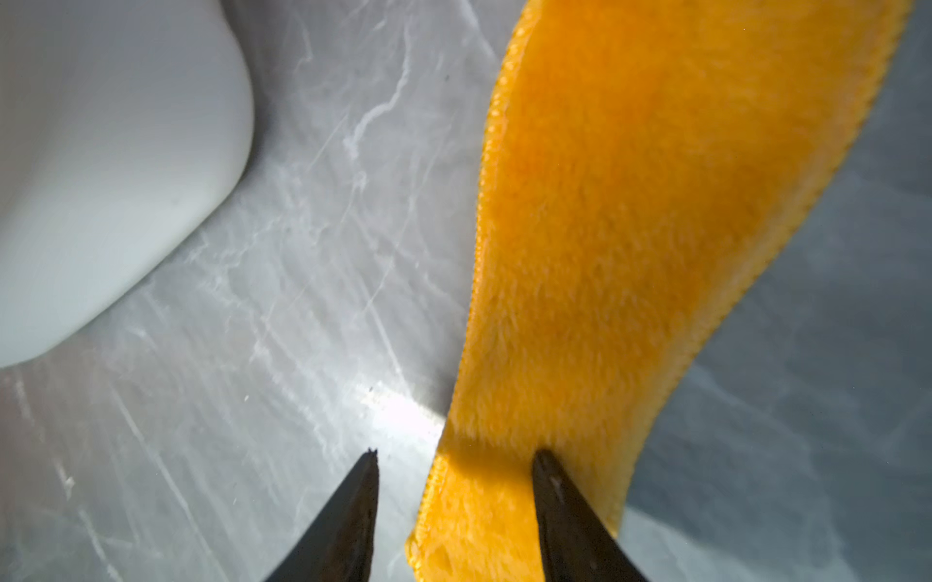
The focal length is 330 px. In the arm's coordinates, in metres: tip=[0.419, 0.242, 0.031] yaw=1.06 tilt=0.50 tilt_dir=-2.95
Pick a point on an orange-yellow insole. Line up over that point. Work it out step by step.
Orange-yellow insole: at (629, 226)
Where the gripper would land: (461, 463)
Error right in the image ≈ 0.043 m
Error up in the image ≈ 0.066 m
Image right, in the arm's axes = (cos(yaw), sin(yaw)) = (cos(1.06), sin(1.06)) = (0.489, 0.872)
Image up, in the arm's axes = (-sin(yaw), cos(yaw)) = (-0.872, 0.489)
Move = error right * image right + error up * image up = 0.043 * (0.489, 0.872) + 0.066 * (-0.872, 0.489) = (-0.037, 0.070) m
New position = tip + move = (0.419, 0.242) + (-0.037, 0.070) = (0.382, 0.312) m
Distance to move = sqrt((-0.037)^2 + 0.070^2) = 0.079 m
Lined up to begin with (within 0.02 m)? 0.079 >= 0.02, so no
